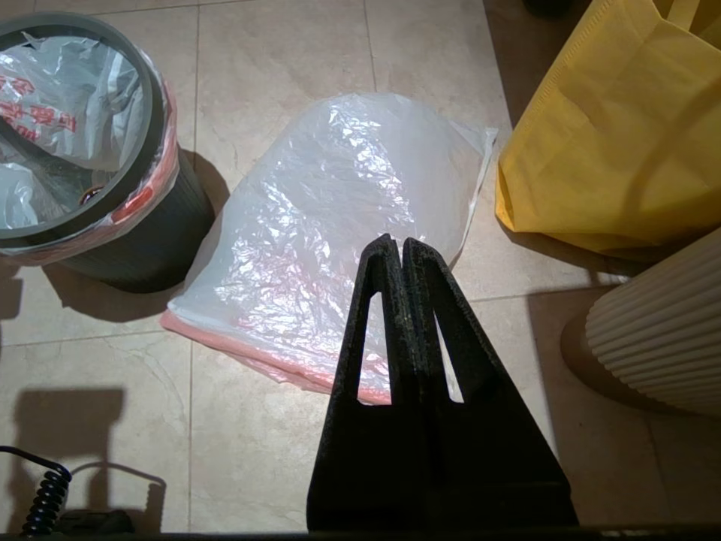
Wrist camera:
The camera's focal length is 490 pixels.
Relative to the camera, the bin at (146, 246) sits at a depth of 57 cm.
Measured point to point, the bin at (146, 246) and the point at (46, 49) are 23 cm apart.
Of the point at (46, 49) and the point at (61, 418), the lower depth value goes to the point at (46, 49).
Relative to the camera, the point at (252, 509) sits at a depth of 60 cm.
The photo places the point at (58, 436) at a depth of 63 cm.
